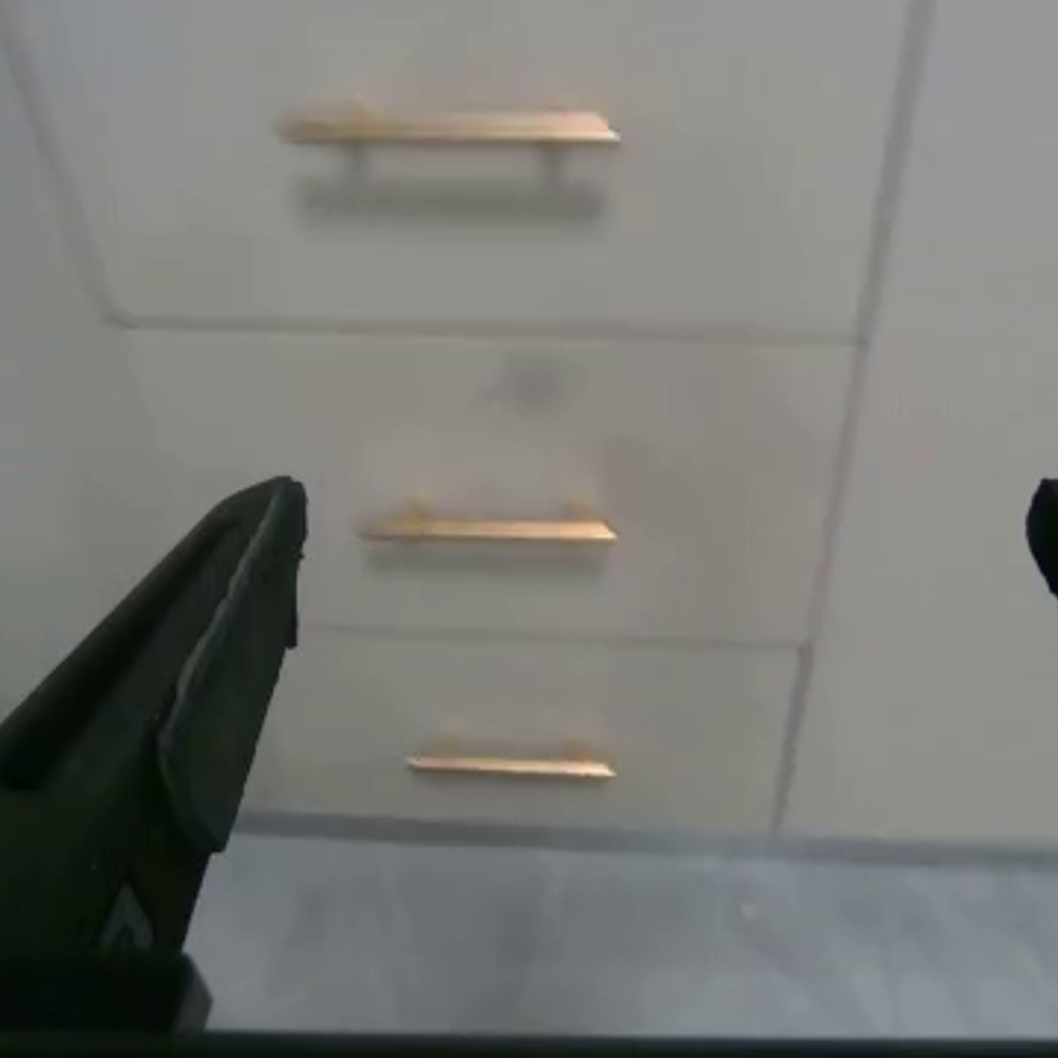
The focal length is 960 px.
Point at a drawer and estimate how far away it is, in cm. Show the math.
Position in the image: (689, 224)
Endpoints: (63, 168), (880, 168)
Size in pixels = 880 - 63 = 817 px
Actual size ≈ 38.8 cm
Depth = focal length × actual size / size in pixels = 960 × 38.8 / 817 = 45.6 cm
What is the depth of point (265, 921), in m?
0.805
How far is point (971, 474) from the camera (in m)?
0.555
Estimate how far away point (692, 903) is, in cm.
82.3
